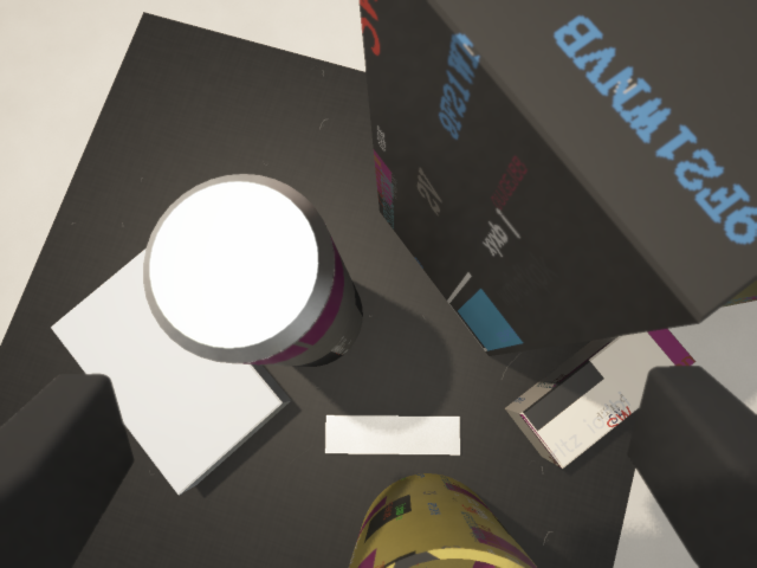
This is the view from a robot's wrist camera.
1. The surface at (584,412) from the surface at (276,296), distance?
16 centimeters.
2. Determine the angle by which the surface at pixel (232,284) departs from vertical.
90°.
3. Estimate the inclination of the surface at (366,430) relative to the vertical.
90°.
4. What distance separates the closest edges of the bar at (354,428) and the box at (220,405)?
2 centimeters.
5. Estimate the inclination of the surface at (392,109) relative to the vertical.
0°.
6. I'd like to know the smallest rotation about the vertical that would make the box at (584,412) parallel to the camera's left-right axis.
37°.
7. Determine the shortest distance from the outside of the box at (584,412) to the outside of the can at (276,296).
8 centimeters.
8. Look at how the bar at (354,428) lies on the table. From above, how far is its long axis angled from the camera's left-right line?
0°.
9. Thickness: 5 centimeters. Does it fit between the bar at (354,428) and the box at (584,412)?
Nope.
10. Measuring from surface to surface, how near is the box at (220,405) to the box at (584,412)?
11 centimeters.
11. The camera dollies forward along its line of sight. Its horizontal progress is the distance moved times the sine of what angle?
10°.
